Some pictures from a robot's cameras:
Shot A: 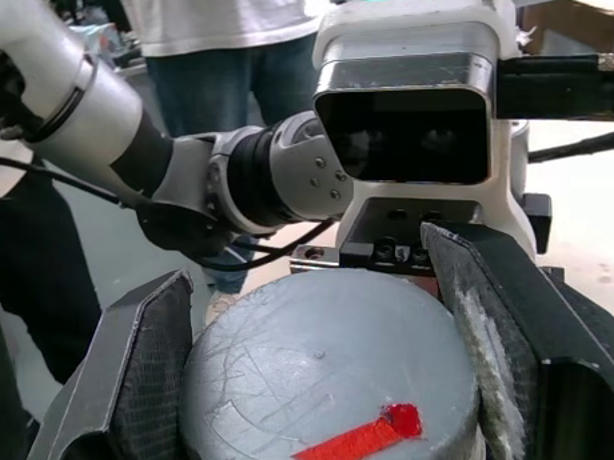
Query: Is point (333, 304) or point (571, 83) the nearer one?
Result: point (333, 304)
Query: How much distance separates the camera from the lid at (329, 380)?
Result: 8.0cm
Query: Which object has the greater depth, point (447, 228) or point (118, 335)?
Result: point (447, 228)
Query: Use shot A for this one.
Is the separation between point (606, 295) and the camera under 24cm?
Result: no
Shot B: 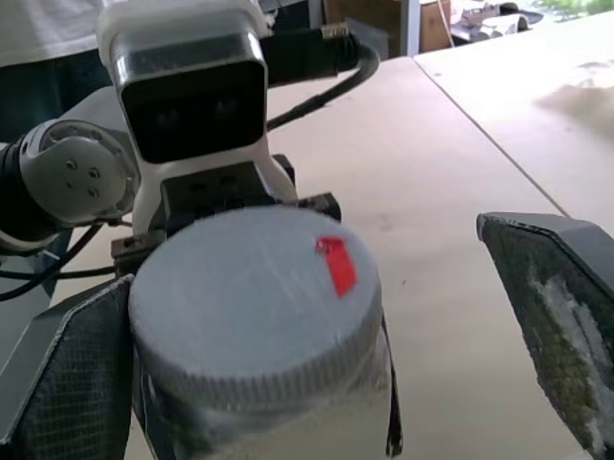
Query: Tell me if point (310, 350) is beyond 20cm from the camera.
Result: no
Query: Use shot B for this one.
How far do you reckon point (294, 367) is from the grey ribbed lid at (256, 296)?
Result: 1.6cm
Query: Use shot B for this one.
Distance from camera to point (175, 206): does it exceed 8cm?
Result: yes
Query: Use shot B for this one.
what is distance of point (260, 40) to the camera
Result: 17.4cm
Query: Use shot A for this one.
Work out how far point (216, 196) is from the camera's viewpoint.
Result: 31.0cm
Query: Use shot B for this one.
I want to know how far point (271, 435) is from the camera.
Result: 8.4cm
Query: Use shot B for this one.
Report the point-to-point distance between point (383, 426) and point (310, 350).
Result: 3.3cm
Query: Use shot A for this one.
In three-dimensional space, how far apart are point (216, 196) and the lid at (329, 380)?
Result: 24.1cm
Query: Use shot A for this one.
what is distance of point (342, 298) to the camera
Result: 9.2cm
